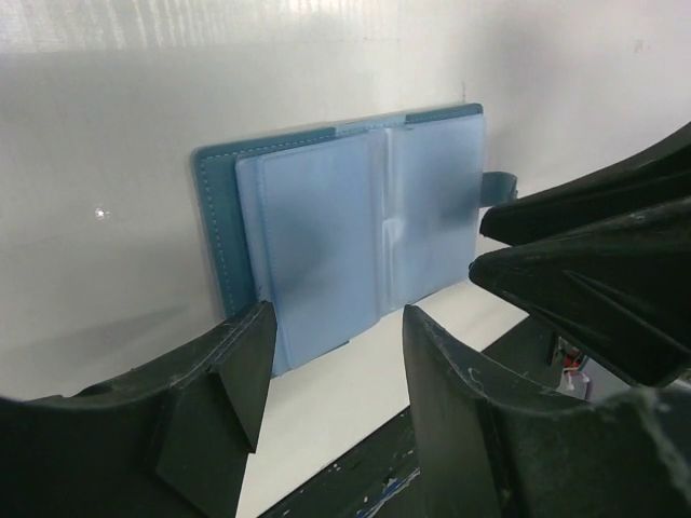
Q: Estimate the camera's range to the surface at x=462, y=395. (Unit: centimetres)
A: about 7.0 cm
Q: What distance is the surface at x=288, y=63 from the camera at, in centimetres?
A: about 15.3 cm
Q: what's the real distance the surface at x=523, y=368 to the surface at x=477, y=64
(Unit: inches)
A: about 11.0 in
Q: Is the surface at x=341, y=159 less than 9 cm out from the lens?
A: no
